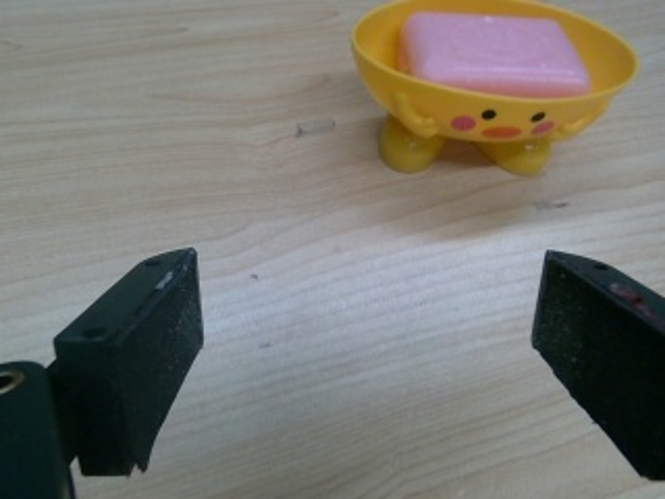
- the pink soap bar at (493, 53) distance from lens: 194mm
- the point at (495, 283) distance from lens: 199mm
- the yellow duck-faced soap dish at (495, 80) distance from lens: 187mm
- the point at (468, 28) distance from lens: 202mm
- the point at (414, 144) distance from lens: 216mm
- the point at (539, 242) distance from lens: 213mm
